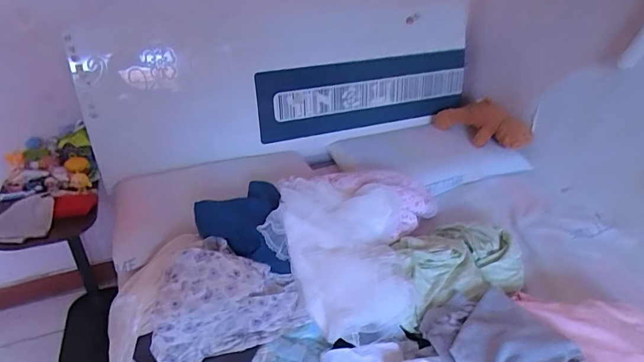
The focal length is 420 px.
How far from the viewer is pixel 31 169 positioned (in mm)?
1535

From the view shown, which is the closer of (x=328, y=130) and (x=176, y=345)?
(x=176, y=345)

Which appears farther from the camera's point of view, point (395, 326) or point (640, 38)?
point (640, 38)

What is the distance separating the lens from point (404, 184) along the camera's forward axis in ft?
4.65

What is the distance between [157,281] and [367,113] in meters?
1.11

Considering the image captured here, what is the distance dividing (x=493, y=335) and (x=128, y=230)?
148.8 cm

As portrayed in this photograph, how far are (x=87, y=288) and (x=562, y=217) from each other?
198.3 cm

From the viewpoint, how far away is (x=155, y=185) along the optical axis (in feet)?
5.41

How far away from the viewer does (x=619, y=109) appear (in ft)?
4.59

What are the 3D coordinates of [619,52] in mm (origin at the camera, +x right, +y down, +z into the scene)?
(955, -411, 1342)

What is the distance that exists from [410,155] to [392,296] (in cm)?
75.8

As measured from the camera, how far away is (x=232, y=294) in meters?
1.00

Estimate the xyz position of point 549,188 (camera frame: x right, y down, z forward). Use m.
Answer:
(0.852, 0.030, 1.564)

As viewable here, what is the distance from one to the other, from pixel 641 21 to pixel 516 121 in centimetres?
52.3

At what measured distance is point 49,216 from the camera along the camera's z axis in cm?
130.6

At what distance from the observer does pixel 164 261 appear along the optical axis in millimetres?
1057

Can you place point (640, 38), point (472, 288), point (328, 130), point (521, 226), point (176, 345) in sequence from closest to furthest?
1. point (176, 345)
2. point (472, 288)
3. point (640, 38)
4. point (521, 226)
5. point (328, 130)

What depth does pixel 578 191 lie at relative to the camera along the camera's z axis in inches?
59.71

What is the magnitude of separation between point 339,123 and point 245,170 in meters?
0.46

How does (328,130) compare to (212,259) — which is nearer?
(212,259)

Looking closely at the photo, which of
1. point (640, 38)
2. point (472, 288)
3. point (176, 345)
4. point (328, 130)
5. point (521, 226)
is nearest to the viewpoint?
point (176, 345)

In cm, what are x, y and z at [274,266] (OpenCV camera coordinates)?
(-12.8, 23.2, 113.4)

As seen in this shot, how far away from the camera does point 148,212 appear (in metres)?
1.74
